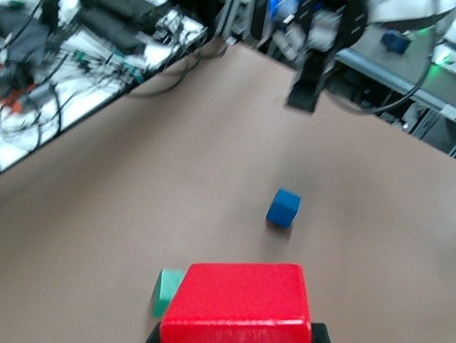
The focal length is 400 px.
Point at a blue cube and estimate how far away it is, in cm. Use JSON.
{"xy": [284, 208], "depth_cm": 80.4}
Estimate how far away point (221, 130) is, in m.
1.000
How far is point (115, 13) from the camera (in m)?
1.127
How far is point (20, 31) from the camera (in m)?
0.838
